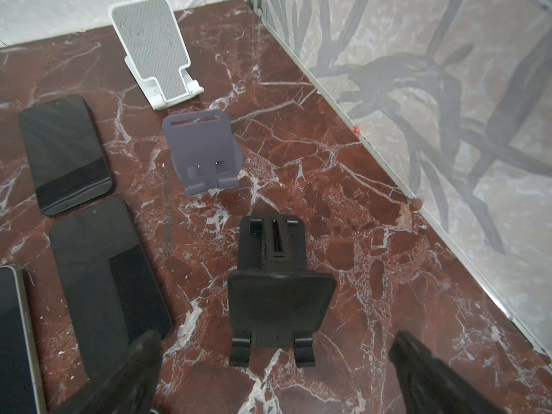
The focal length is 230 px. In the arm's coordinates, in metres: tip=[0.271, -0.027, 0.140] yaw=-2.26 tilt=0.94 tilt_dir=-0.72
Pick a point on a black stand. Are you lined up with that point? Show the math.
Black stand: pixel (279, 297)
Spot straight below the gripper: (265, 339)
Offset right in the picture ~ 0.008 m
Offset up in the picture ~ 0.023 m
Picture right, in the arm's axes = (cos(yaw), sin(yaw)) = (cos(-2.26), sin(-2.26)) = (-0.636, -0.772)
Picture up, in the arm's axes = (-sin(yaw), cos(yaw)) = (0.772, -0.636)
Move = offset right * picture right + offset up * picture up = 0.008 * (-0.636, -0.772) + 0.023 * (0.772, -0.636) = (0.013, -0.021) m
Target = tip + move = (0.271, -0.027) + (0.013, -0.021) = (0.284, -0.048) m
Distance to move = sqrt(0.013**2 + (-0.021)**2) = 0.025 m
Lined up (within 0.02 m)? 0.025 >= 0.02, so no
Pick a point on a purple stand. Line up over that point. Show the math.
Purple stand: pixel (202, 154)
Spot straight below the gripper: (265, 339)
Offset right in the picture ~ -0.063 m
Offset up in the picture ~ 0.152 m
Picture right, in the arm's axes = (cos(yaw), sin(yaw)) = (cos(-2.26), sin(-2.26)) = (-0.636, -0.772)
Picture up, in the arm's axes = (-sin(yaw), cos(yaw)) = (0.772, -0.636)
Move = offset right * picture right + offset up * picture up = -0.063 * (-0.636, -0.772) + 0.152 * (0.772, -0.636) = (0.157, -0.048) m
Target = tip + move = (0.271, -0.027) + (0.157, -0.048) = (0.428, -0.075) m
Distance to move = sqrt(0.157**2 + (-0.048)**2) = 0.164 m
Lined up before the move (within 0.02 m)? 0.164 >= 0.02, so no
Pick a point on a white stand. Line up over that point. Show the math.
White stand: pixel (159, 53)
Spot straight below the gripper: (265, 339)
Offset right in the picture ~ -0.129 m
Offset up in the picture ~ 0.282 m
Picture right, in the arm's axes = (cos(yaw), sin(yaw)) = (cos(-2.26), sin(-2.26)) = (-0.636, -0.772)
Picture up, in the arm's axes = (-sin(yaw), cos(yaw)) = (0.772, -0.636)
Move = offset right * picture right + offset up * picture up = -0.129 * (-0.636, -0.772) + 0.282 * (0.772, -0.636) = (0.300, -0.080) m
Target = tip + move = (0.271, -0.027) + (0.300, -0.080) = (0.571, -0.107) m
Distance to move = sqrt(0.300**2 + (-0.080)**2) = 0.310 m
Lined up before the move (within 0.02 m)? 0.310 >= 0.02, so no
